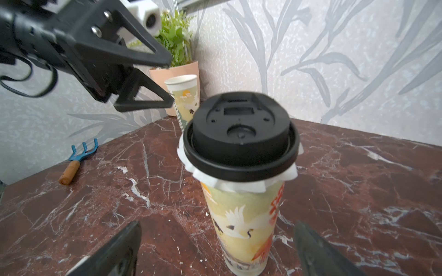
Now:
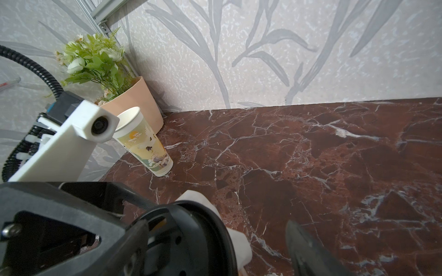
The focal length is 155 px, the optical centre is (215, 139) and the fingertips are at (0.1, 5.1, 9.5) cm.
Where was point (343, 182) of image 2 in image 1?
[368, 191]
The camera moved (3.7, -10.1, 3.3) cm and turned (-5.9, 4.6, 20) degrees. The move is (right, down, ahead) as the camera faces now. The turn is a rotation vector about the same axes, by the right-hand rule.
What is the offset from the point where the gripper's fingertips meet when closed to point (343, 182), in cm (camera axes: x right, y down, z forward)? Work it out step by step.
Same point in image 1: (368, 191)
Lens distortion: small
With the camera's turn undone = (368, 191) rotated by (5.9, -4.6, -20) degrees = (349, 123)
Parallax in y = 123 - 182 = -59 px
Pixels from centre = 123 - 139 = -16 px
Depth = (focal length × move down - pixels from centre × move ahead) / parallax = (155 × (-10.1) - (-16) × 3.3) / (-59) = (-1565.5 - (-52.8)) / (-59) = -1512.7 / (-59) = 25.6 cm
Right of the camera ≈ 21.1 cm
Down from the camera ≈ 6.7 cm
From the fingertips = (right, down, depth) - fingertips = (21.1, 6.7, 25.6) - (0.1, 5.1, 9.5) = (21.0, 1.6, 16.1) cm
Between the fingers? no
